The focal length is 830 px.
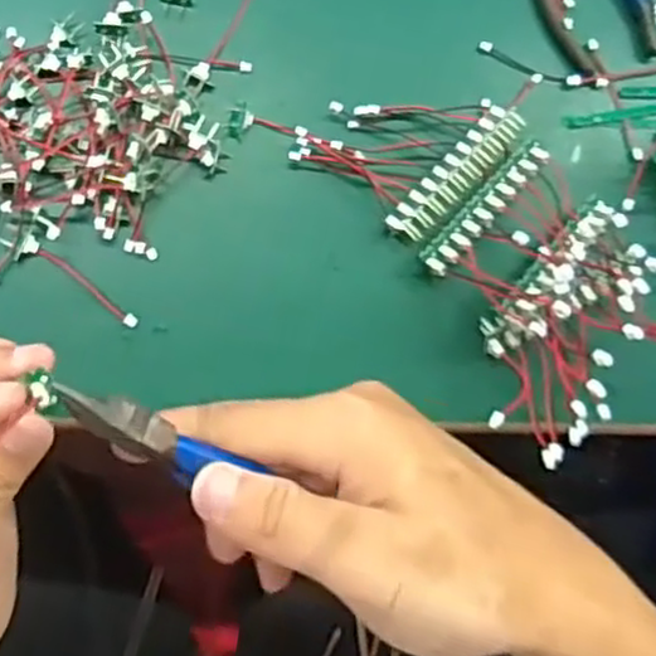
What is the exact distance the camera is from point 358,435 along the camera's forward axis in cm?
26.7

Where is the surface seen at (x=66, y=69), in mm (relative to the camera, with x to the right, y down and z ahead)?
(-114, -113, 343)

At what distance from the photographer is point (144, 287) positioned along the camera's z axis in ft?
1.14

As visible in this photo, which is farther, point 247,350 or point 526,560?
point 247,350

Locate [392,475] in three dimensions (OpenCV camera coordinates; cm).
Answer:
(1.7, 4.1, 26.3)

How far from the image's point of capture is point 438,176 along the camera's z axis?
36.3cm

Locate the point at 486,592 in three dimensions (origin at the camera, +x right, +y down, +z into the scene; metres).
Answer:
(0.040, 0.070, 0.259)

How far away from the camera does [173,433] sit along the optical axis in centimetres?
27.2

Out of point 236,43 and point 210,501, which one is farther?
point 236,43

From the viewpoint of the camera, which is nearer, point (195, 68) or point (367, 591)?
point (367, 591)

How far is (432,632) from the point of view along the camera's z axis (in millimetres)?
256

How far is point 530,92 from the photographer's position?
38.4cm

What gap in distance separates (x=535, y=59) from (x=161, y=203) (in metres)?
0.18

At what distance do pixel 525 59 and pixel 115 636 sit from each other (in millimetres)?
380

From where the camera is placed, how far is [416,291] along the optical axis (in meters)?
0.37

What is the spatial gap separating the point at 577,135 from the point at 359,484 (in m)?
0.21

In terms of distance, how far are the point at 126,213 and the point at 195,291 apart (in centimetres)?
4.4

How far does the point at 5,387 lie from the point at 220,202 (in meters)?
0.14

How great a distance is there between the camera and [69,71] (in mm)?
343

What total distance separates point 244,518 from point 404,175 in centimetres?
16.9

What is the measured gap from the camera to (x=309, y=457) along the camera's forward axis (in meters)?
0.27
